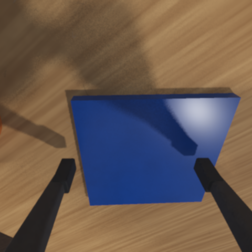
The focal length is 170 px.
For my depth test, please say which of pixel (230, 244) and the tile @ (149, 144) is the farther object.
pixel (230, 244)
Is it pixel (170, 174) or pixel (8, 43) that's closer to the camera?
pixel (8, 43)
Can you tell me whether pixel (95, 170) or pixel (239, 63) is closer to the camera?
pixel (239, 63)
Determine whether pixel (156, 198) or pixel (34, 94) is closer to the camera.
pixel (34, 94)
